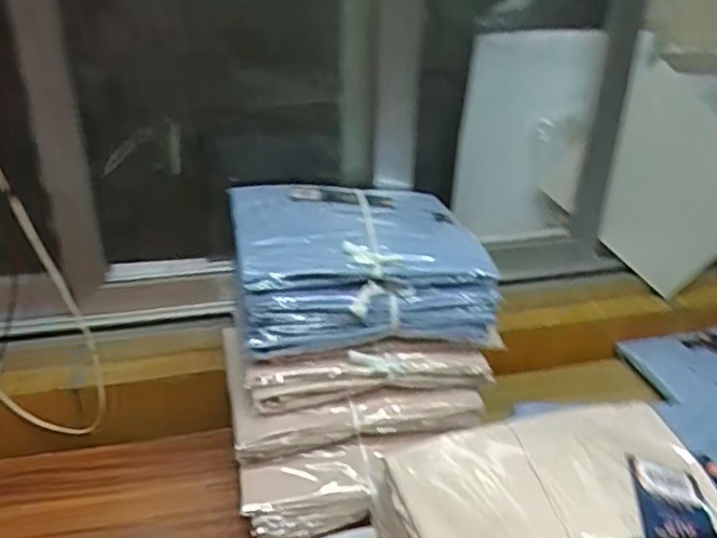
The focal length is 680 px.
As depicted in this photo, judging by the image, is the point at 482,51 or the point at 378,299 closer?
the point at 378,299

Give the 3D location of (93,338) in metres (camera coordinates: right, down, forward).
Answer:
(-0.324, 0.085, 0.828)

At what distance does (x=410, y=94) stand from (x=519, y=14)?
0.506ft

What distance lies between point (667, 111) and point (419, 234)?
46.9cm

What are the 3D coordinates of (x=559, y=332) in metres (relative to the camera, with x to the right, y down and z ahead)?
(0.278, 0.087, 0.936)

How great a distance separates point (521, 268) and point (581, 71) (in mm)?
275

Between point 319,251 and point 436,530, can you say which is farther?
point 319,251

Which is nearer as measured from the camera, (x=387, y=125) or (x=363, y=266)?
(x=363, y=266)

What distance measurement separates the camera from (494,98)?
84.7cm

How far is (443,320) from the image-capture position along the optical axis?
698 mm

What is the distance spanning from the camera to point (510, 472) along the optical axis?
1.405 feet

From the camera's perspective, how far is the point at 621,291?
101.1cm

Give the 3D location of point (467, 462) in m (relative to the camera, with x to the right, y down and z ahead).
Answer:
(0.072, 0.128, 0.448)

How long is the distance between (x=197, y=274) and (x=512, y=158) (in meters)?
0.44

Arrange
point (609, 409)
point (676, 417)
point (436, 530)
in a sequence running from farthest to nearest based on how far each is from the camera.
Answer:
point (676, 417) → point (609, 409) → point (436, 530)

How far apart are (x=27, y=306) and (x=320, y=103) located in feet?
1.67

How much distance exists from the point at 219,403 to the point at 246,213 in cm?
23.5

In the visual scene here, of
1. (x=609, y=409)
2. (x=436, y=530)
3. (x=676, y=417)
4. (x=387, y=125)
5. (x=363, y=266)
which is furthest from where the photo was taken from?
(x=387, y=125)

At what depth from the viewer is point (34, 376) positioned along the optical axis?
0.80 meters

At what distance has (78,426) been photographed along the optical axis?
78.3 cm

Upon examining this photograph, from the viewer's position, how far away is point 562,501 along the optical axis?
40.4 cm

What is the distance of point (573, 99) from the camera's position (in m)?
0.87

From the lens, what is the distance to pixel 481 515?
0.40m
